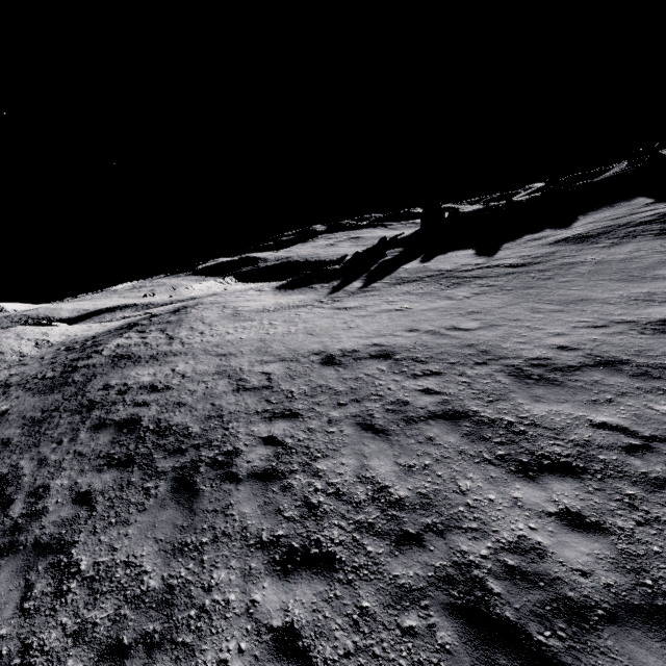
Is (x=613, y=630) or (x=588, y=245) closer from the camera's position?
(x=613, y=630)

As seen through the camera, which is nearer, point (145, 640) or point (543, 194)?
point (145, 640)

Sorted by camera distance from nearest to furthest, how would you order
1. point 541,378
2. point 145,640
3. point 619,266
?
point 145,640 → point 541,378 → point 619,266

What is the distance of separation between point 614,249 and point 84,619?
24912 millimetres

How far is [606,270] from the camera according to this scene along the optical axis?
1538cm

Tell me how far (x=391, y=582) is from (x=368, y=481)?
1.78 meters

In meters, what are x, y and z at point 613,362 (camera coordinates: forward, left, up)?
(7.99, -6.73, -0.71)

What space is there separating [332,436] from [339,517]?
2.19 m

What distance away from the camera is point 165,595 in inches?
191

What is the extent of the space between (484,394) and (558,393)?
4.88ft

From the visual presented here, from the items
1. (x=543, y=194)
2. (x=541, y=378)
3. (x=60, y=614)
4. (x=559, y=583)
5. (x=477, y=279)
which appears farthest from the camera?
(x=543, y=194)

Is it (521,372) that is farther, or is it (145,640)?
(521,372)

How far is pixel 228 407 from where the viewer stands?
977 centimetres

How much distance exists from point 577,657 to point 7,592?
8.09 m

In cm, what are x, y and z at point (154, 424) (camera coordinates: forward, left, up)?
(959, 514, -262)

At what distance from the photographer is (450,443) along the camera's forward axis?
6574mm

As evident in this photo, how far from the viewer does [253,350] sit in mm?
14484

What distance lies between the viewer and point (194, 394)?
1101cm

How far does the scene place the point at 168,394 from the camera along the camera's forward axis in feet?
37.4

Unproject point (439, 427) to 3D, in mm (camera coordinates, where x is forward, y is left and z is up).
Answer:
(7105, -2276, -2010)

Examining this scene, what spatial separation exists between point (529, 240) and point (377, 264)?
42.4 feet

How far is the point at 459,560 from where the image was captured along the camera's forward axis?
449 cm

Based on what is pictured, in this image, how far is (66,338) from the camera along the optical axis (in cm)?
3055
